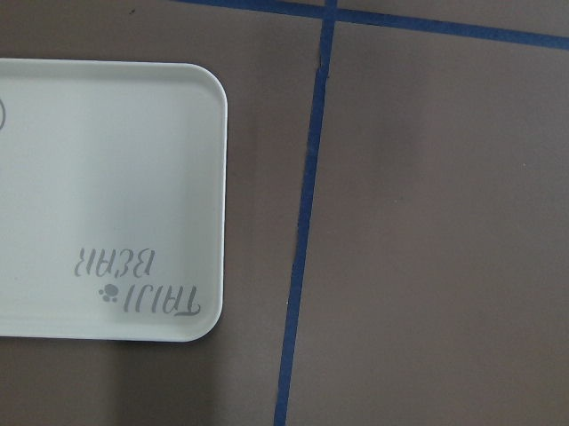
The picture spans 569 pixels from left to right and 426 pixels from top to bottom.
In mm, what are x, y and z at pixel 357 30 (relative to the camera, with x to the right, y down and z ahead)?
(59, -149, 338)

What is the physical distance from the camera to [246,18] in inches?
13.23

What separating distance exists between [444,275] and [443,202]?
0.062 metres

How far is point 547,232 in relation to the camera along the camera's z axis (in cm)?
34.9

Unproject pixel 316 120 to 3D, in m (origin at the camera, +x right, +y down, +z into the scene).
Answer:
(0.026, -0.076, 0.341)

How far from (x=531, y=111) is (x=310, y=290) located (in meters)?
0.238

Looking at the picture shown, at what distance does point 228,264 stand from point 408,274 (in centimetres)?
15.3

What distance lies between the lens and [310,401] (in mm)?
352

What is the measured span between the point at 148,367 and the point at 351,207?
0.219m

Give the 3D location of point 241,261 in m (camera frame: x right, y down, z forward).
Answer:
(-0.037, 0.042, 0.345)

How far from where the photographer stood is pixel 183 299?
344mm

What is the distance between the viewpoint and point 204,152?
1.110 ft

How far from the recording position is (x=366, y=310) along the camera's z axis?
0.349 metres

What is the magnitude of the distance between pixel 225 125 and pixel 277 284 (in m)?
0.139

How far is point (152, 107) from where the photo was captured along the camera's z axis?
33.6 cm

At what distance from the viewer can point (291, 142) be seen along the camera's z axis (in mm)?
341

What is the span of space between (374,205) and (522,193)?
12.5 centimetres

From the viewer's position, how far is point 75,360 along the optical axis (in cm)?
34.6
